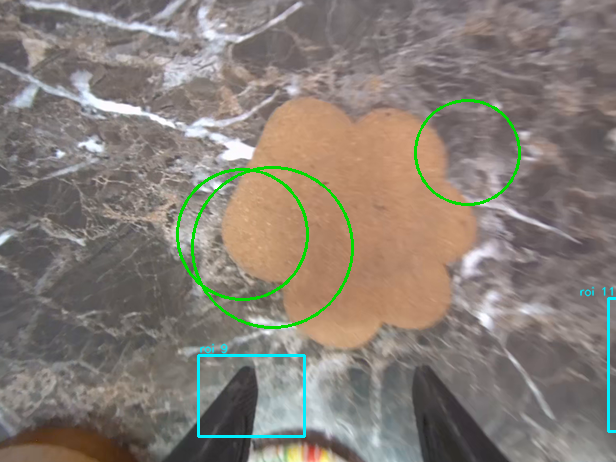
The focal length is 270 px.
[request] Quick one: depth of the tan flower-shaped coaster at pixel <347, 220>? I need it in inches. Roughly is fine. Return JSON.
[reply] {"answer_in": 5}
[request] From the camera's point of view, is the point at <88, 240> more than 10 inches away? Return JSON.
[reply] {"answer": false}
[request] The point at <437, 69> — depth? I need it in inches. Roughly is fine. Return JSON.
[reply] {"answer_in": 6}
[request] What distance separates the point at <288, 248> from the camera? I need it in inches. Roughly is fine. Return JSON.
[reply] {"answer_in": 5}
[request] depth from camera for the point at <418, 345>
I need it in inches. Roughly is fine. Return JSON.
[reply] {"answer_in": 5}
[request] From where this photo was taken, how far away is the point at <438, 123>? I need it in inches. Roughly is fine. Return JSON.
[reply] {"answer_in": 6}
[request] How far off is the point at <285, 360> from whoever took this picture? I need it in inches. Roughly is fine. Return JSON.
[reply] {"answer_in": 6}
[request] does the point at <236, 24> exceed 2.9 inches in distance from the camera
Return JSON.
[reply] {"answer": true}
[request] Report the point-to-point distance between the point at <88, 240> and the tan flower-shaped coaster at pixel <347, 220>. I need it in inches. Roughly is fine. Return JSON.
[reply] {"answer_in": 5}
